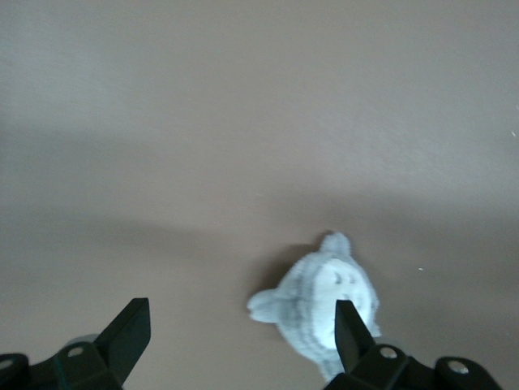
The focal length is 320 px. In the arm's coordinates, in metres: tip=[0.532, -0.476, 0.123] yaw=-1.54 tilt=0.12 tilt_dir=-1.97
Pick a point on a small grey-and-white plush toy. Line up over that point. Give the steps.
Small grey-and-white plush toy: at (327, 275)
Where the gripper would land: (236, 247)
Error right in the picture ≈ 0.071 m
Error up in the picture ≈ -0.011 m
Picture right, in the arm's axes = (cos(yaw), sin(yaw)) = (cos(-1.54), sin(-1.54)) = (0.031, -1.000)
Picture up, in the arm's axes = (-sin(yaw), cos(yaw)) = (1.000, 0.031)
Move = error right * picture right + error up * picture up = 0.071 * (0.031, -1.000) + (-0.011) * (1.000, 0.031) = (-0.009, -0.071) m
Target = tip + move = (0.532, -0.476) + (-0.009, -0.071) = (0.523, -0.547) m
Length of the move = sqrt((-0.009)^2 + (-0.071)^2) = 0.072 m
Lined up already (within 0.02 m)? 0.072 >= 0.02, so no
